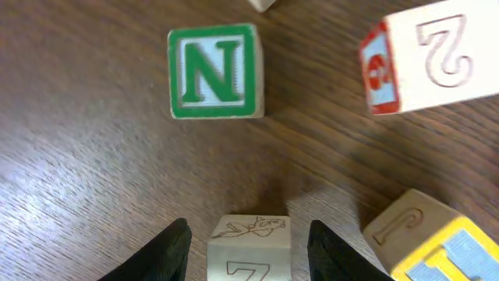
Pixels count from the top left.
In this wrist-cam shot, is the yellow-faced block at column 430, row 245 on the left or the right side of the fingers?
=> Easy: right.
